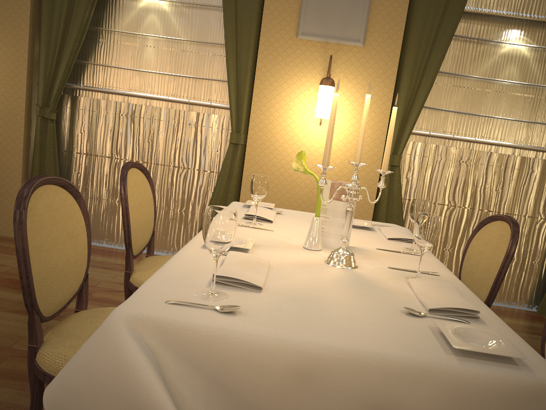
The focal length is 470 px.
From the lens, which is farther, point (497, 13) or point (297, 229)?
point (497, 13)

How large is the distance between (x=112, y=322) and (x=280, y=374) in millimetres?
380

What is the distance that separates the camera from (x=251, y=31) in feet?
12.0

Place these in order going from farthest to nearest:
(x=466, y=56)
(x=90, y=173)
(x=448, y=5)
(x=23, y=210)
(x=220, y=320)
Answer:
1. (x=90, y=173)
2. (x=466, y=56)
3. (x=448, y=5)
4. (x=23, y=210)
5. (x=220, y=320)

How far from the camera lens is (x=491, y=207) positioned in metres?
3.91

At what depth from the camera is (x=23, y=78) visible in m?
3.83

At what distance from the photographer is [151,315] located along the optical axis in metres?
1.05

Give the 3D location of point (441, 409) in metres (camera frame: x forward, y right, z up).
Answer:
(1.01, 0.36, -0.44)

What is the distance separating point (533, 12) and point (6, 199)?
450cm

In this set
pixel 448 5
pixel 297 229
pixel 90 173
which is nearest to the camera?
pixel 297 229

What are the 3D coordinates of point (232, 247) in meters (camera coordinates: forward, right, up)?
(1.71, -0.15, -0.16)

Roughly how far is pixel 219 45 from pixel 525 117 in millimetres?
2563

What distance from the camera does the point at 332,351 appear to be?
3.35ft

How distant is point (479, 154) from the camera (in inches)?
152

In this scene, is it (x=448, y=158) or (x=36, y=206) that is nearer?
(x=36, y=206)

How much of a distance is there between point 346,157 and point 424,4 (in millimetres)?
1274

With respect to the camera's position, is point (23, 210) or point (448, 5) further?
point (448, 5)

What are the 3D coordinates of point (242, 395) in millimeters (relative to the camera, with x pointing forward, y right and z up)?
(1039, -67, -418)

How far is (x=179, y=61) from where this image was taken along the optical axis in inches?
156

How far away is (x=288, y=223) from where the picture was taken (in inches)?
90.6

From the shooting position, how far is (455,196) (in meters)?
3.92

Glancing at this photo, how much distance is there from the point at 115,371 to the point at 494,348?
2.72ft

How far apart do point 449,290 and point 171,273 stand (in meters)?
0.85
